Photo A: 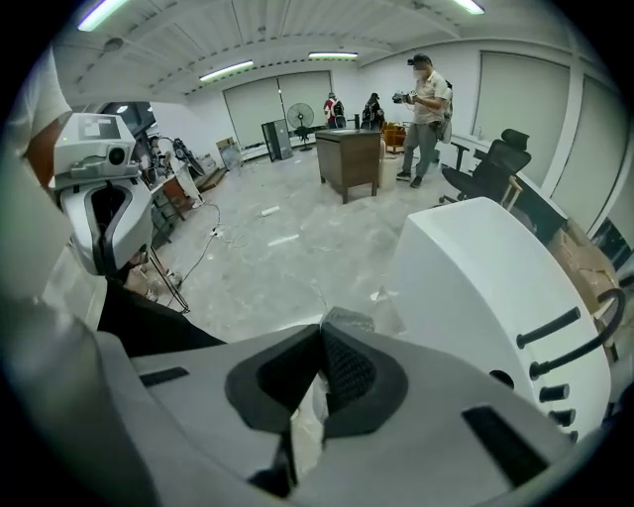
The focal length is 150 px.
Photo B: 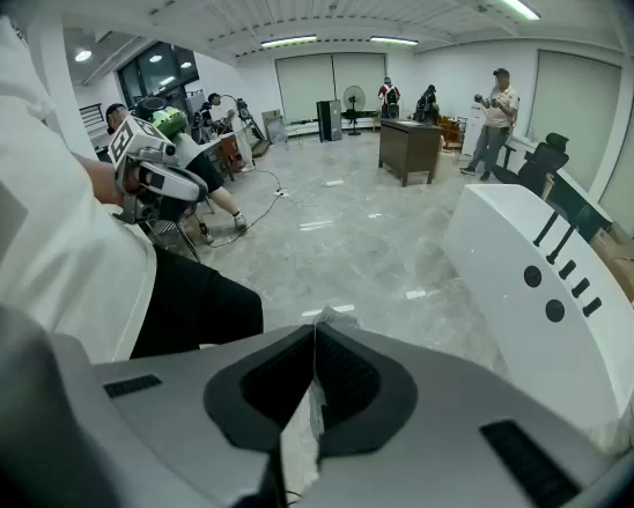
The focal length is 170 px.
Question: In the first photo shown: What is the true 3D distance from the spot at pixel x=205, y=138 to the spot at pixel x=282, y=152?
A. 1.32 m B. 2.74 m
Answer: B. 2.74 m

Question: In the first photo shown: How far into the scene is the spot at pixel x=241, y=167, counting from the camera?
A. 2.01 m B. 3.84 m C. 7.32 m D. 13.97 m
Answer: B. 3.84 m

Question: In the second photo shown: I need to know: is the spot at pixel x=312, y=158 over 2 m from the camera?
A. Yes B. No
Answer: A. Yes

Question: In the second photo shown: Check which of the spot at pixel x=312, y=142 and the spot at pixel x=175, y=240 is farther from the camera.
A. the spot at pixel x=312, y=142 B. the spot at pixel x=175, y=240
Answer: A. the spot at pixel x=312, y=142

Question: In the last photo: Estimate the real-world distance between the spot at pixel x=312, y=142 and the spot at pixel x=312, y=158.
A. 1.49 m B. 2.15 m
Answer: A. 1.49 m

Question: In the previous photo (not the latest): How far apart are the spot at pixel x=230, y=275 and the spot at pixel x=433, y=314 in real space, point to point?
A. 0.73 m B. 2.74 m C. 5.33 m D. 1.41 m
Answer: D. 1.41 m

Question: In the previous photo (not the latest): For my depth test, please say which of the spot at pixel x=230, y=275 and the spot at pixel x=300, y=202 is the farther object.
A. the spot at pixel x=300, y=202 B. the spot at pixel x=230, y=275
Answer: A. the spot at pixel x=300, y=202

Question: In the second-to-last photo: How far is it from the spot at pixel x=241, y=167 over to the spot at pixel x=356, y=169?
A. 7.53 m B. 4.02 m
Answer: B. 4.02 m

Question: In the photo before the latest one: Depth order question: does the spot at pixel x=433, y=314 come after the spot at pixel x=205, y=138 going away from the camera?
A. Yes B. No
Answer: B. No

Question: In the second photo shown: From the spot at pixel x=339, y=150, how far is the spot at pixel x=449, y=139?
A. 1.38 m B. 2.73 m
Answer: B. 2.73 m

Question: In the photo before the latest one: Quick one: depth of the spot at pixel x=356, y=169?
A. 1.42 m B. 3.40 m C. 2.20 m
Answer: A. 1.42 m

